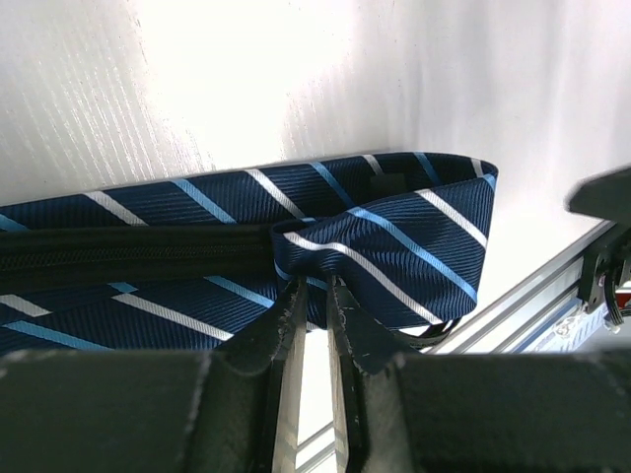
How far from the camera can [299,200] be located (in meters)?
0.141

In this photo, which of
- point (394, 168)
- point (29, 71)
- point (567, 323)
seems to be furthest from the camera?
point (567, 323)

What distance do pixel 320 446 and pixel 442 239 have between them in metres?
0.132

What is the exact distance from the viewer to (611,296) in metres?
0.325

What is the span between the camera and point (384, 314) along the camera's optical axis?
142mm

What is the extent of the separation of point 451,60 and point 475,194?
2.76 inches

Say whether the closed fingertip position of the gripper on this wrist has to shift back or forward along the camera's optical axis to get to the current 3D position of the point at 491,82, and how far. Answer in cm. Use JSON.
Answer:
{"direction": "forward", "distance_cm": 4.0}

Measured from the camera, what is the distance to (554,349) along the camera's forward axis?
333mm

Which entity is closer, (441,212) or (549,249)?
(441,212)

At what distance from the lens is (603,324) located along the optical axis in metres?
0.390

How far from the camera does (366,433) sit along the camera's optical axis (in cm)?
5.6

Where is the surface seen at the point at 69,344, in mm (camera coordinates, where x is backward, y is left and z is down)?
(-114, 73, 33)

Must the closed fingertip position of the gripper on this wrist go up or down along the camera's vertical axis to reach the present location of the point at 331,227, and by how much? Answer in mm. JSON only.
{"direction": "up", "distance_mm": 20}

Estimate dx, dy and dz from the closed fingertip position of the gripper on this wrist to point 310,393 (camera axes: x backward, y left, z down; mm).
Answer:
(-34, 1, 58)

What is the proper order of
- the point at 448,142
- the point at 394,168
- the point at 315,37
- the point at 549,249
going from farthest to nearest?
1. the point at 549,249
2. the point at 448,142
3. the point at 394,168
4. the point at 315,37

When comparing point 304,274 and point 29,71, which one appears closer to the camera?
point 29,71

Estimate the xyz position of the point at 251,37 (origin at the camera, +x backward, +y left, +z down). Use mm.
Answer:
(-121, 20, -62)

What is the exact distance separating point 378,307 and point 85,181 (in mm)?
102

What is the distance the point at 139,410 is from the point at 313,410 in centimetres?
17.4

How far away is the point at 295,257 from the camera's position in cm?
13.0

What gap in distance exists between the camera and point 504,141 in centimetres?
21.0

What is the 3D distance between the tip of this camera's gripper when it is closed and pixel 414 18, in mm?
112

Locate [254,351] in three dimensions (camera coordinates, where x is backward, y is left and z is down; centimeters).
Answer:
(-7.9, 1.3, 2.4)

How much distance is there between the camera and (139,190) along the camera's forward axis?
11.5 cm

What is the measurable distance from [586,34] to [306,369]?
0.245 m

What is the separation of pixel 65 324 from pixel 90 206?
3.6cm

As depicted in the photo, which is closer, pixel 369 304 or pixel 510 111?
pixel 369 304
